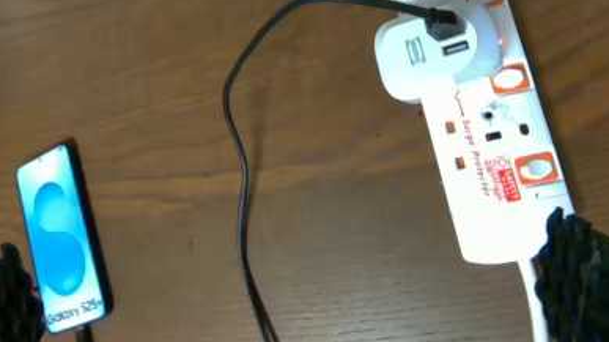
Input: What's the lateral misalignment of the phone seen at x=71, y=271 relative to the jaws? Roughly is fine.
Output: left 18 cm
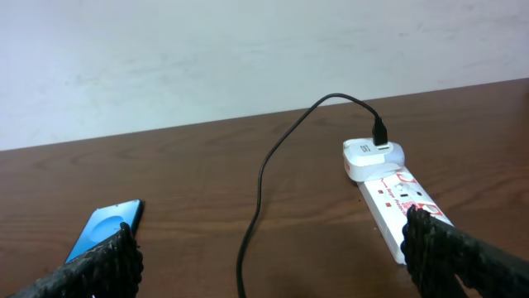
Input: What's the lateral misalignment of the white adapter seen at x=374, y=161 relative to the jaws? Roughly is fine.
Output: right 13 cm
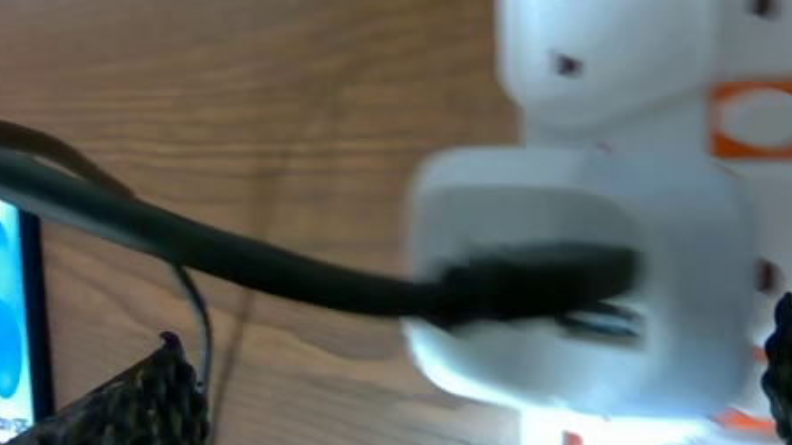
Input: What's the lateral misalignment of the phone seen at x=11, y=316 relative to the jaws? Roughly is fine.
Output: left 26 cm
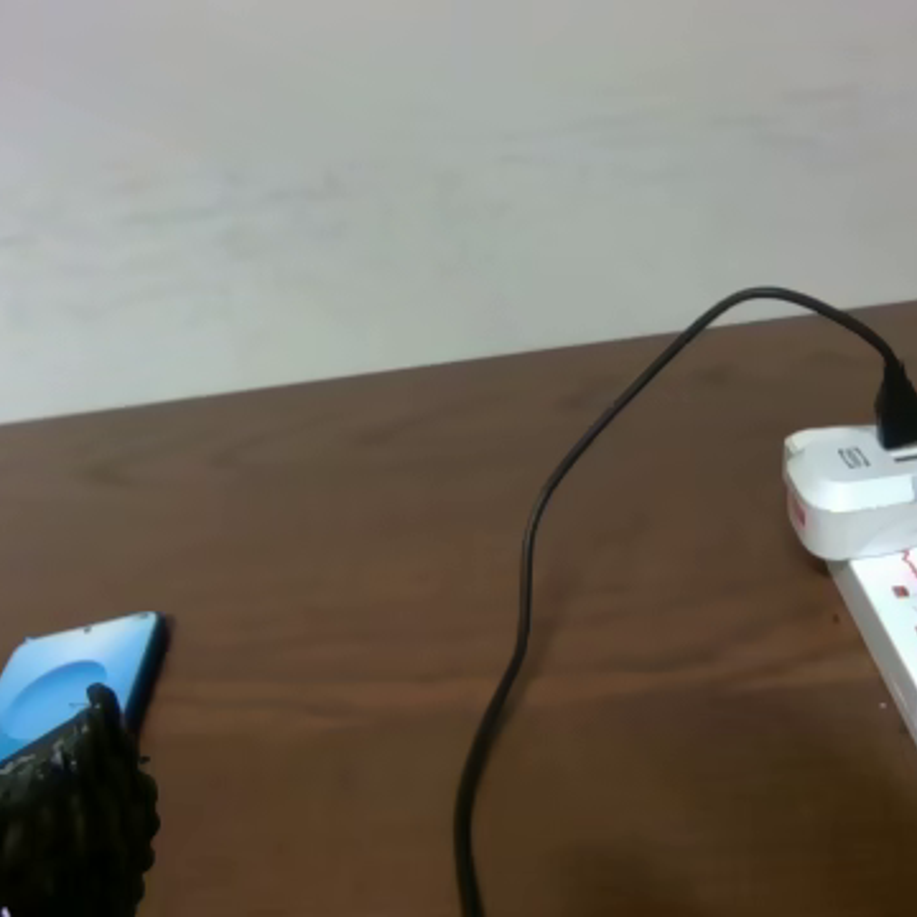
Input: What's the lateral misalignment of the phone seen at x=110, y=653 relative to the jaws? Roughly is fine.
Output: left 19 cm
